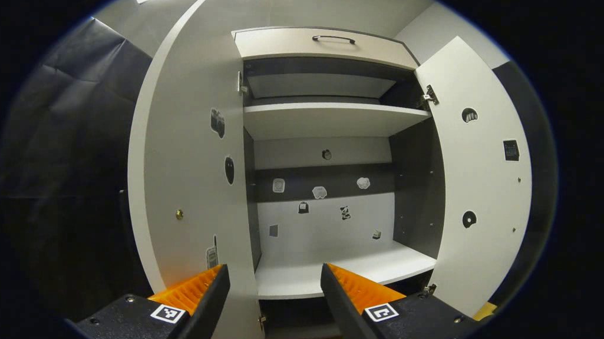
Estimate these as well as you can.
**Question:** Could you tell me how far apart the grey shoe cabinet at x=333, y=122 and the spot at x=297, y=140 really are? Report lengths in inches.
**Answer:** roughly 6.5 inches

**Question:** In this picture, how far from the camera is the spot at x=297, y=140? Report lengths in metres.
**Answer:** Approximately 0.602 metres.

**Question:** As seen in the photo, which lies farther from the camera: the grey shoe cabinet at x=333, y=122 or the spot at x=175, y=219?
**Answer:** The grey shoe cabinet at x=333, y=122 is the more distant one.

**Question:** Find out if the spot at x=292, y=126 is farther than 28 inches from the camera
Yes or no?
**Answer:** No

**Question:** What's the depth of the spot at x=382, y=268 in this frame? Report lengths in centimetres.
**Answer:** Its depth is about 40.5 centimetres.

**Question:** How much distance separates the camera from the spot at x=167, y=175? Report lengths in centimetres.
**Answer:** That's 9.4 centimetres.

